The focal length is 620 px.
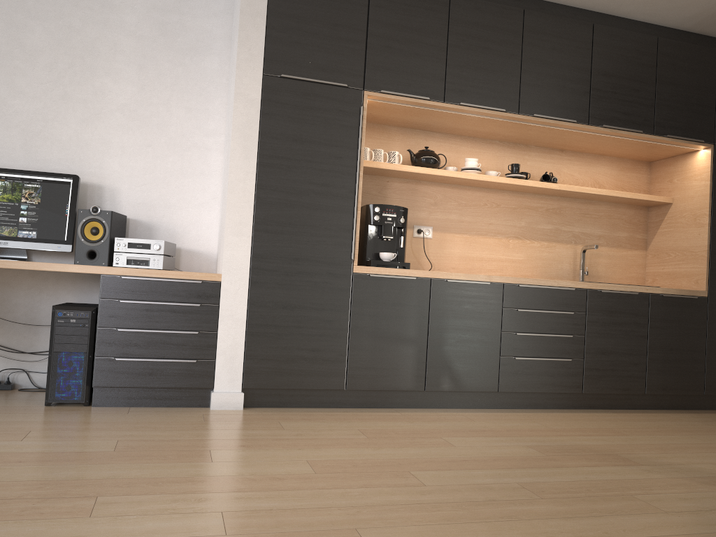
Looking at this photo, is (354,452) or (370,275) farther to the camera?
(370,275)

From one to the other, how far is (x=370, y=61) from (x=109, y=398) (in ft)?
7.97

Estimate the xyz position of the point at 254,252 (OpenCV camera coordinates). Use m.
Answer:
(-0.59, -0.09, 3.50)

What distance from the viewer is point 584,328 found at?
4103 millimetres

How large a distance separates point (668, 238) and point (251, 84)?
3.34 meters

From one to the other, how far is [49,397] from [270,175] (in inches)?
65.3

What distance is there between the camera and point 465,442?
299 centimetres

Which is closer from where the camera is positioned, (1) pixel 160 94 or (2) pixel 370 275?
(2) pixel 370 275

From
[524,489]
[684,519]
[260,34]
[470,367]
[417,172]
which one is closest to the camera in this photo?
[684,519]

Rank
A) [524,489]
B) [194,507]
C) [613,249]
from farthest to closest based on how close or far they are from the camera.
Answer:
[613,249]
[524,489]
[194,507]

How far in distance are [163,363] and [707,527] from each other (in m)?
2.59

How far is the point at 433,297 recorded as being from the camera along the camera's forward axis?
380cm

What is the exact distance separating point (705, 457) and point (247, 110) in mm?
2968

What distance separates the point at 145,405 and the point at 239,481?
1375 mm

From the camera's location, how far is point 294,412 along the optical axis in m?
3.48

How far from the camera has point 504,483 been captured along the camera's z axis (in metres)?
2.37

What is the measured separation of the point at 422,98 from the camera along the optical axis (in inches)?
150

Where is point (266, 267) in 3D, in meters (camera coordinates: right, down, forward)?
(-0.52, -0.01, 3.52)

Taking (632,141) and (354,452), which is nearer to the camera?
(354,452)

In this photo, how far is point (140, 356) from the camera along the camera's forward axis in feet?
10.9

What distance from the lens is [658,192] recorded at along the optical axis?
16.1 feet

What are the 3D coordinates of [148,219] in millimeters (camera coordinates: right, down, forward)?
(-1321, -307, 3913)

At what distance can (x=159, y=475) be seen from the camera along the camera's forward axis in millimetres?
2213
